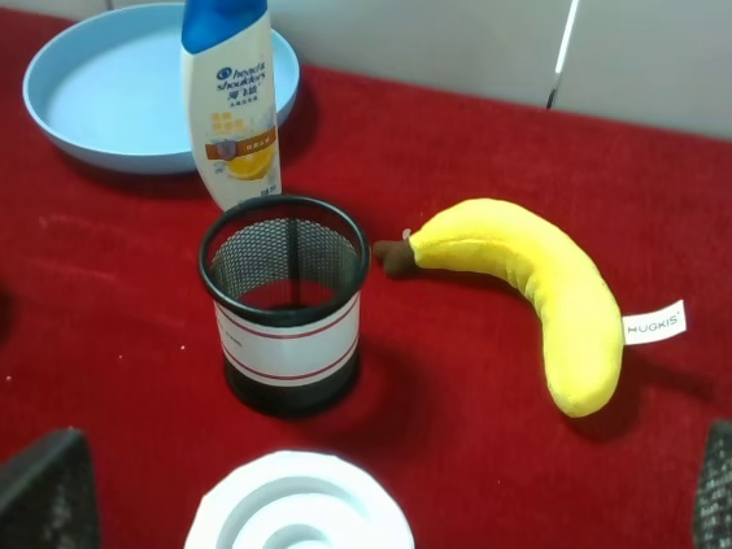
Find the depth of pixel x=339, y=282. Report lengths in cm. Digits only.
45.6
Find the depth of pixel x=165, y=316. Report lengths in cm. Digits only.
49.5
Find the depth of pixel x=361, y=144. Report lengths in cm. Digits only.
61.6
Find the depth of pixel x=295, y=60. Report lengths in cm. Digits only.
64.0
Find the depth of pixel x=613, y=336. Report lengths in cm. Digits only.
44.2
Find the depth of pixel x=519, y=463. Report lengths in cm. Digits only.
43.1
